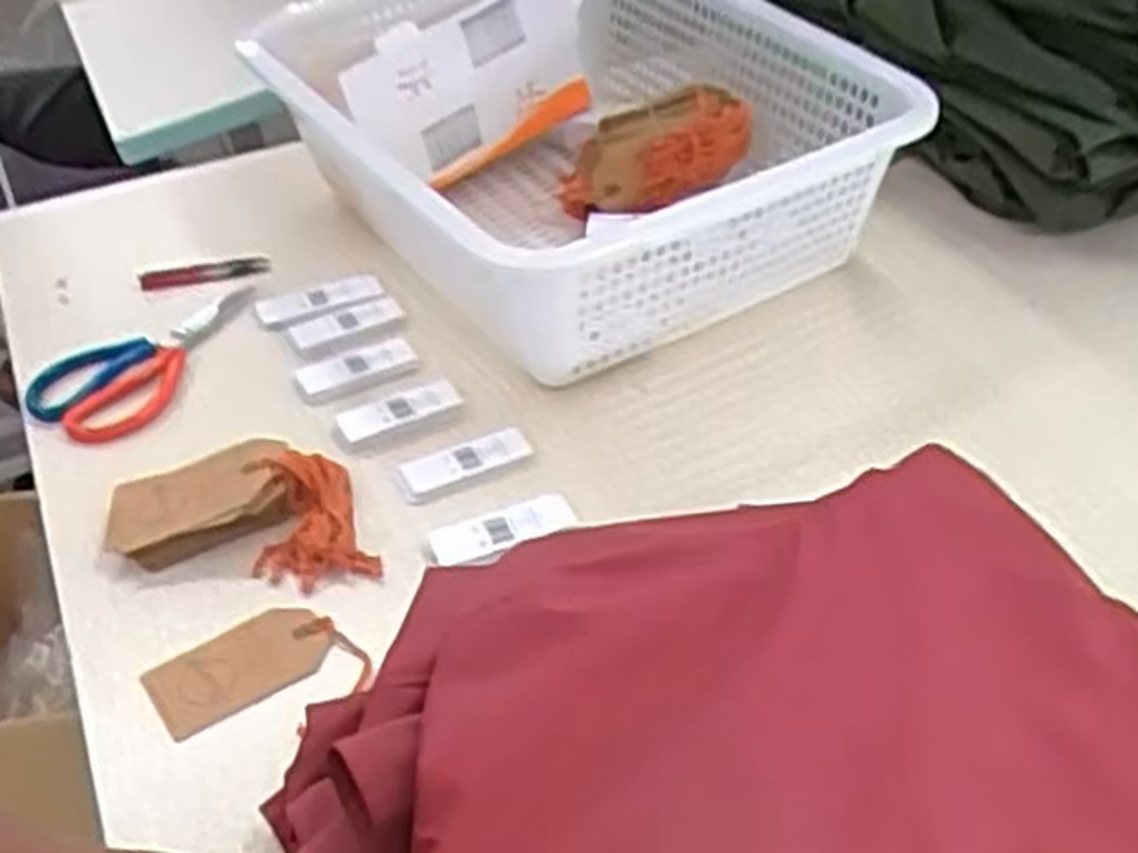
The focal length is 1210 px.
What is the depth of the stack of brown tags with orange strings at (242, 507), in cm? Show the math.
Edges: (104, 531), (382, 565)
Actual span ≈ 17.2 cm
Apparent span = √((382 − 104)² + (565 − 531)²) = 280 px
Distance from the camera = focal length × actual span ÷ apparent span = 1210 × 17.2 ÷ 280 = 74.3 cm
